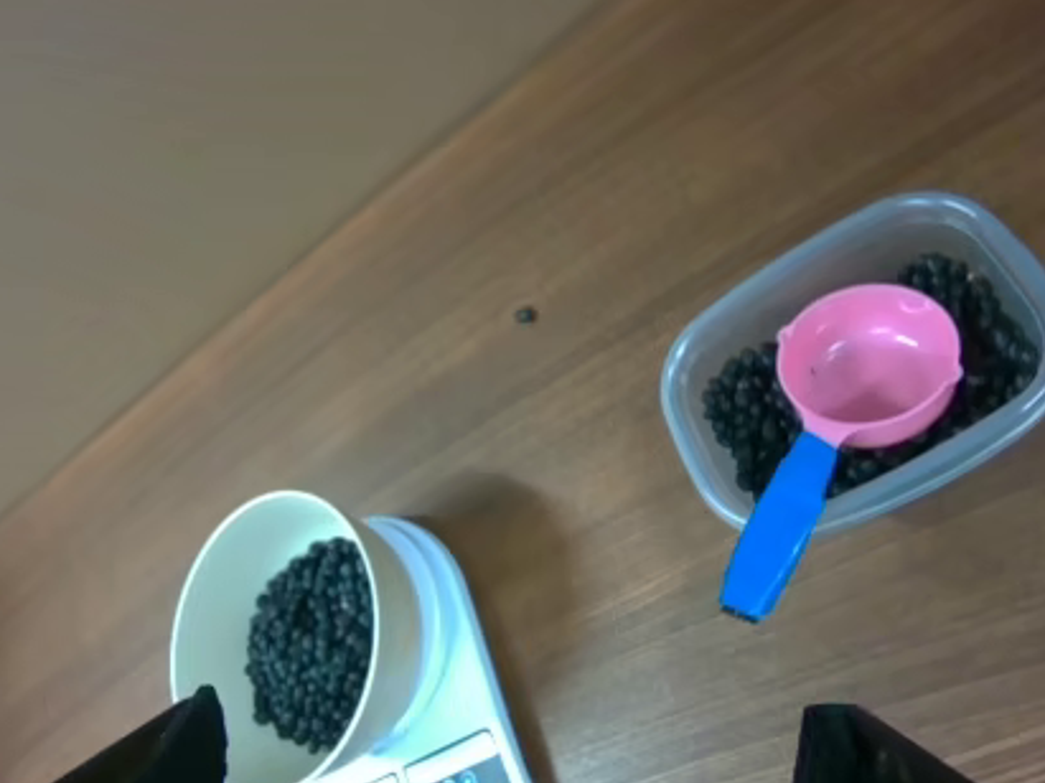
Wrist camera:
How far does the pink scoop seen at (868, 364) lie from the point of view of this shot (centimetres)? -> 37.2 cm
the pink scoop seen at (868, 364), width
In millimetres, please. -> 73 mm
